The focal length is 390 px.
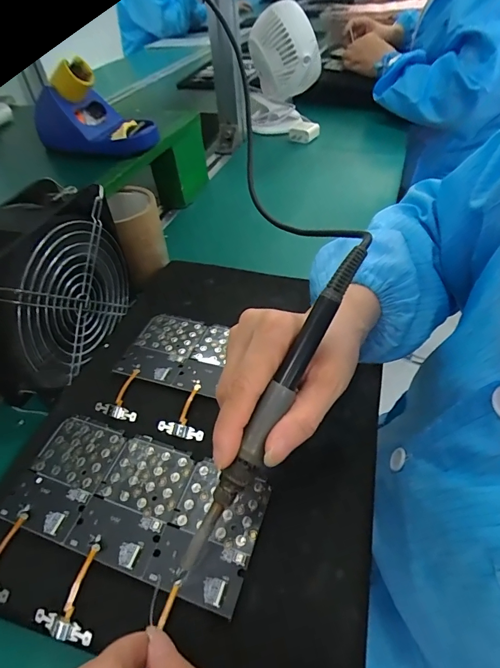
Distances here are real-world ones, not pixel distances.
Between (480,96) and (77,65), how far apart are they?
60.8cm

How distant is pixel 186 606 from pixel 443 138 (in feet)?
3.048

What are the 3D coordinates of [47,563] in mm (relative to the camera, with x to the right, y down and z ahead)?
(-121, 137, 235)

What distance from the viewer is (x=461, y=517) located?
0.701 feet

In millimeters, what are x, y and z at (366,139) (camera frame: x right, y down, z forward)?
(220, -365, 738)

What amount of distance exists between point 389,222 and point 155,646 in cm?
33.3

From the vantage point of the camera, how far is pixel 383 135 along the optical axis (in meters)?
0.752

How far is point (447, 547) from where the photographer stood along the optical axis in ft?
0.748

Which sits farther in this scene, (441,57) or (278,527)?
(441,57)

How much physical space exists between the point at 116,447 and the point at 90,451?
18 millimetres

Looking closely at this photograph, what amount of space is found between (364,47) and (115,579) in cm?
99.7

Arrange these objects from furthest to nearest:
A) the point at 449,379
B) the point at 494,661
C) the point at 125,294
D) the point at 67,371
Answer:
the point at 125,294
the point at 67,371
the point at 449,379
the point at 494,661

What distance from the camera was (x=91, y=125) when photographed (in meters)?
0.478

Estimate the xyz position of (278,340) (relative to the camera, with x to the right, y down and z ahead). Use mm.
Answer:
(15, 4, 215)

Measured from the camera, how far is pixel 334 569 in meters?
0.228

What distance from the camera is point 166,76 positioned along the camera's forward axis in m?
1.127

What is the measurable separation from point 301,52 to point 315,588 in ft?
2.408

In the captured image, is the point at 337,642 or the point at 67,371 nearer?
the point at 337,642

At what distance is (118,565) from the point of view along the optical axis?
0.231 metres

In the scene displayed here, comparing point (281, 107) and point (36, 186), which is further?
point (281, 107)

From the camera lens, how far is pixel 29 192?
0.324 meters

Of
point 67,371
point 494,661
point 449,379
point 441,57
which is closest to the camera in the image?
point 494,661

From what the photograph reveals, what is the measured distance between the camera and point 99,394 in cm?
31.7
